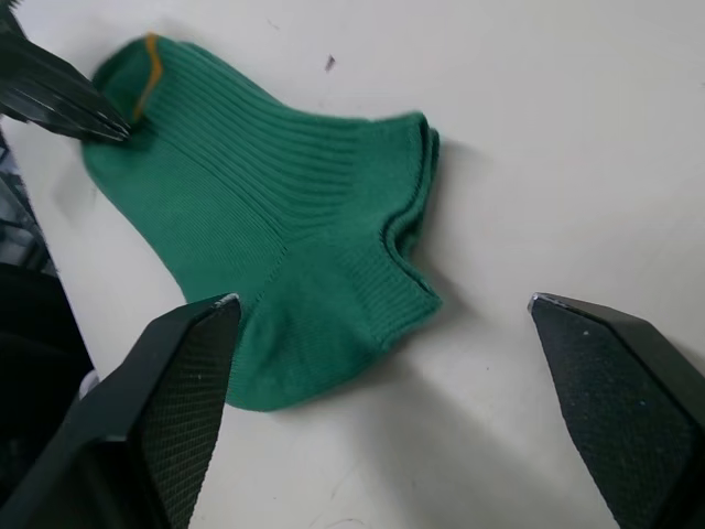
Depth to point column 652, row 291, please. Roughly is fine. It's roughly 9 centimetres from the lens.
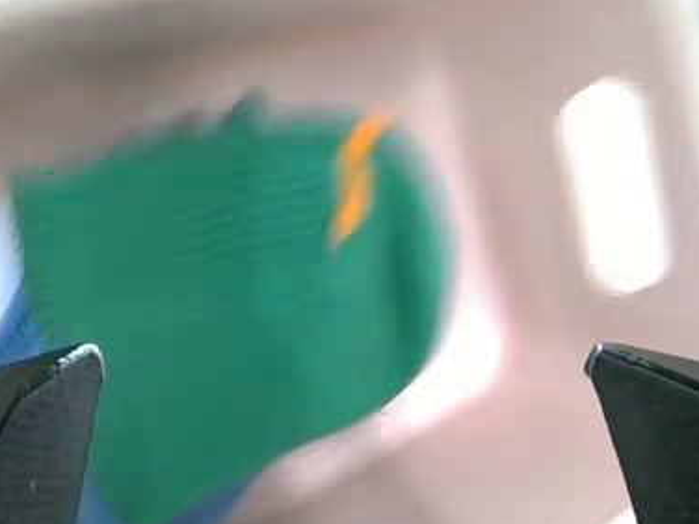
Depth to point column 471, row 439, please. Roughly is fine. It's roughly 27 centimetres from the lens.
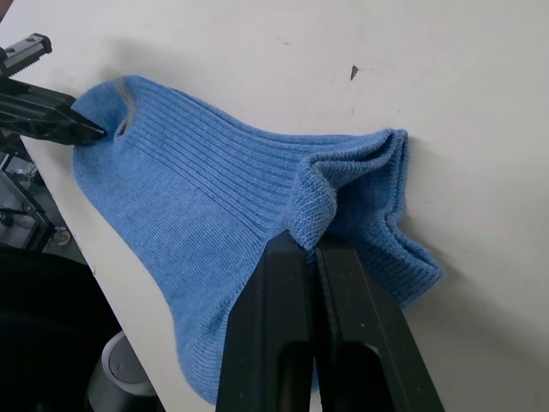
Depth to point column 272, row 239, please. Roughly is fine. It's roughly 8 centimetres from the lens.
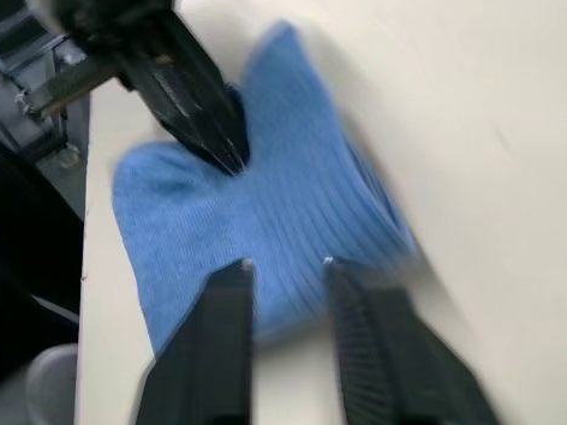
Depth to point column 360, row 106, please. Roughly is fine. It's roughly 19 centimetres from the lens.
